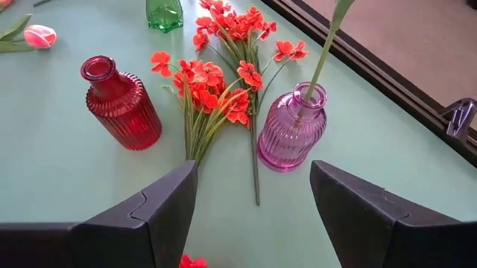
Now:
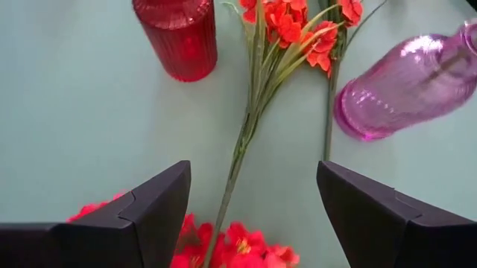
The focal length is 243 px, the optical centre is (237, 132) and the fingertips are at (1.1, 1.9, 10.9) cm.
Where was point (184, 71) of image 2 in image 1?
[135, 143]
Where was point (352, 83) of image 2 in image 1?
[263, 130]
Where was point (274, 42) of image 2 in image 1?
[200, 110]
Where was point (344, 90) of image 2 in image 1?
[259, 136]
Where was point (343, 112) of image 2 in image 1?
[261, 152]
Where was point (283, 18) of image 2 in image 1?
[203, 93]
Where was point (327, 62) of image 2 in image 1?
[245, 118]
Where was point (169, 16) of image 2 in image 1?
[114, 107]
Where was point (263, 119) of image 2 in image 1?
[202, 169]
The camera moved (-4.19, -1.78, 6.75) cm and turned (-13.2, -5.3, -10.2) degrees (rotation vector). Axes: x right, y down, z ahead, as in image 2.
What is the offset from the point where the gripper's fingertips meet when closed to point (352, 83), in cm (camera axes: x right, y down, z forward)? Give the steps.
Same point in image 1: (263, 130)
Lens distortion: small
Without the rotation = (263, 130) rotated by (13.2, 5.3, 10.2) degrees = (292, 80)
Disparity in x = 292 - 352 = -60 px
Pixels from centre = 292 - 237 = 55 px
Depth = (focal length * move right - pixels from centre * move ahead) / disparity = (243 * (-4.19) - 55 * 6.75) / (-60) = (-1018.17 - 371.25) / (-60) = -1389.42 / (-60) = 23.2 cm
Right of the camera = (x - centre x) * depth / focal length = (352 - 237) * 23.2 / 243 = 11.0 cm
Down from the camera = (y - centre y) * depth / focal length = (83 - 132) * 23.2 / 243 = -4.7 cm
From the fingertips = (right, down, depth) - fingertips = (11.0, -4.7, 23.2) - (1.1, 1.9, 10.9) = (9.9, -6.6, 12.3) cm
If I closed now, would that point be between the fingertips? no
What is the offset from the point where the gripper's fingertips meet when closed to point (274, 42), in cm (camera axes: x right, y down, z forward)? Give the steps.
Same point in image 1: (200, 110)
Lens distortion: small
Without the rotation = (200, 110) rotated by (13.2, 5.3, 10.2) degrees = (231, 47)
Disparity in x = 231 - 274 = -43 px
Pixels from centre = 231 - 237 = -6 px
Depth = (focal length * move right - pixels from centre * move ahead) / disparity = (243 * (-4.19) - (-6) * 6.75) / (-43) = (-1018.17 - (-40.5)) / (-43) = -977.67 / (-43) = 22.7 cm
Right of the camera = (x - centre x) * depth / focal length = (274 - 237) * 22.7 / 243 = 3.5 cm
Down from the camera = (y - centre y) * depth / focal length = (42 - 132) * 22.7 / 243 = -8.4 cm
From the fingertips = (right, down, depth) - fingertips = (3.5, -8.4, 22.7) - (1.1, 1.9, 10.9) = (2.4, -10.3, 11.8) cm
If I closed now, would that point be between the fingertips? no
